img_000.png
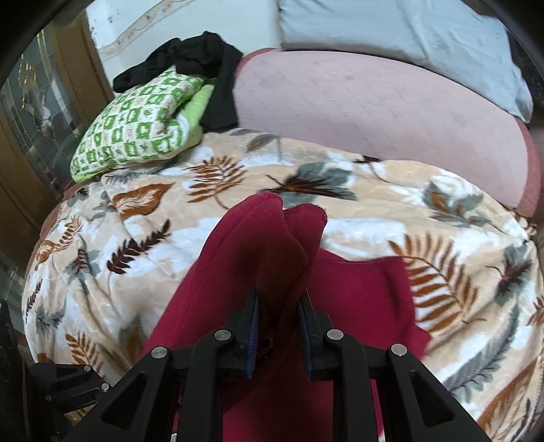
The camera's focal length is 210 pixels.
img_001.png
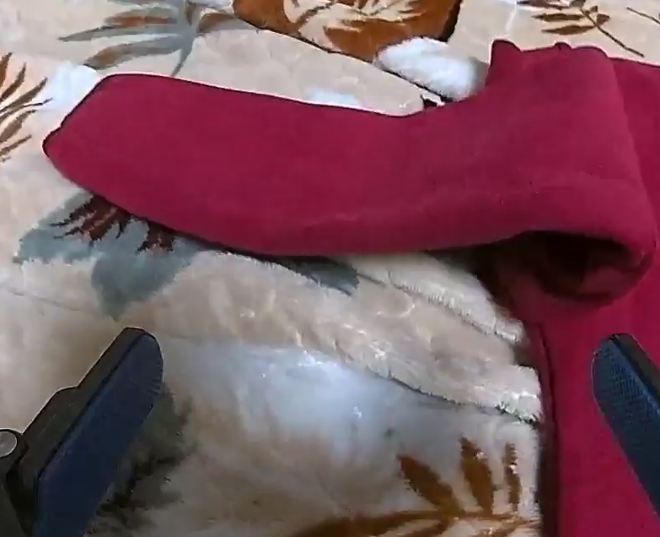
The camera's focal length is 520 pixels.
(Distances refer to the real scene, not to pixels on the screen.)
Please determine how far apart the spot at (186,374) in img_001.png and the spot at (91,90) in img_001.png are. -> approx. 17.3 cm
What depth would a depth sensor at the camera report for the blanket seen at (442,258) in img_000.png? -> approx. 20.7 cm
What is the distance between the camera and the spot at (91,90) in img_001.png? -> approx. 25.6 cm
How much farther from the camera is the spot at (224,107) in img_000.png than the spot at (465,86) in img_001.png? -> 8.9 cm
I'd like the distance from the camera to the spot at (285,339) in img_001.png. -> approx. 18.7 cm
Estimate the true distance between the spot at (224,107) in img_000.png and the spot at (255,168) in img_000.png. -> approx. 15.3 cm
